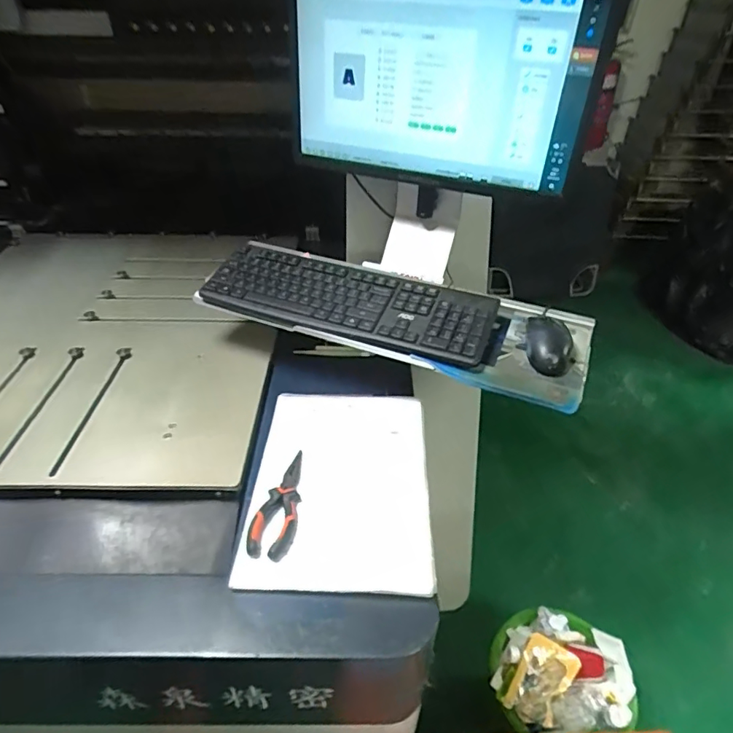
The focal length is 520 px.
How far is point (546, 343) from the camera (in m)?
0.709
